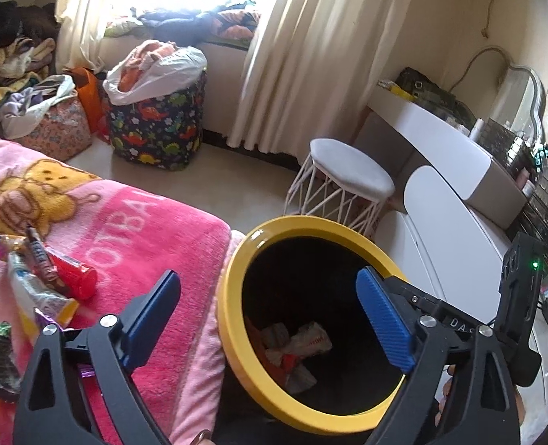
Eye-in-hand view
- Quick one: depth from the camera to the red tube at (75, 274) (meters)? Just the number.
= 0.151
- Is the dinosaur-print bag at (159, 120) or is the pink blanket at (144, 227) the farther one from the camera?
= dinosaur-print bag
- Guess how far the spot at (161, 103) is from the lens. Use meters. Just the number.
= 0.824
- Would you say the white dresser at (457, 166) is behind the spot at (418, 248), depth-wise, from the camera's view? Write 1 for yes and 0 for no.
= 0
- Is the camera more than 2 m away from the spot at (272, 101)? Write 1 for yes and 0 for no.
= 0
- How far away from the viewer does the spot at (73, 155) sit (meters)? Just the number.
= 0.924
